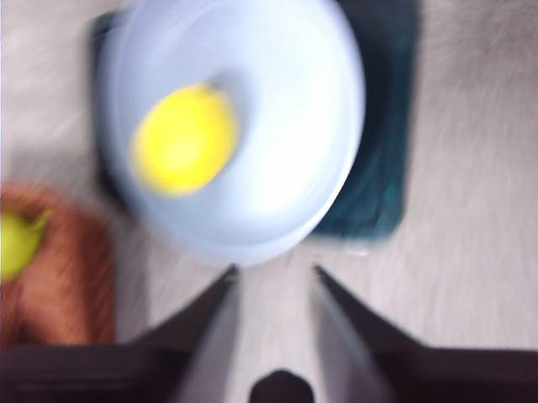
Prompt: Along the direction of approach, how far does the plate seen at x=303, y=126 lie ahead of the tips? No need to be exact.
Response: Around 0.14 m

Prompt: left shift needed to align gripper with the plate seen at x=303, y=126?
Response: Nope

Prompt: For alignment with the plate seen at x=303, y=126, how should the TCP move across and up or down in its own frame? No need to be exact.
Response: Right 0.02 m, up 0.03 m

